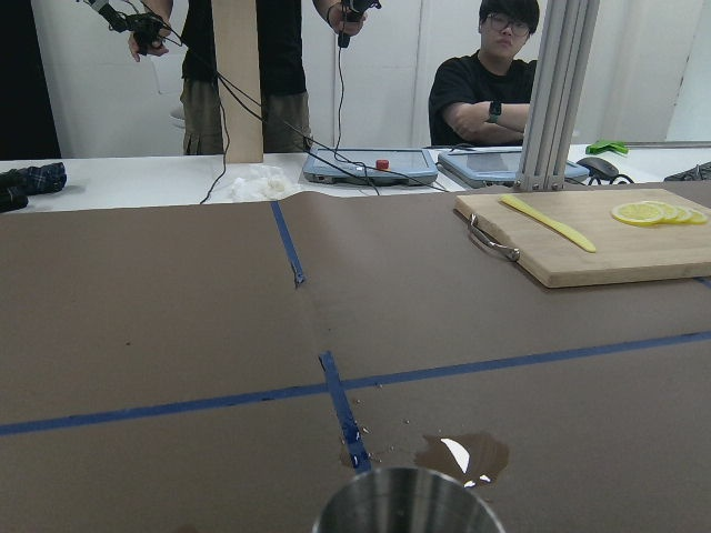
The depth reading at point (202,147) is 1557 mm.
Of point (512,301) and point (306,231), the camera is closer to point (512,301).
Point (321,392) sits 352 mm from the camera.
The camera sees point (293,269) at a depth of 519 mm.
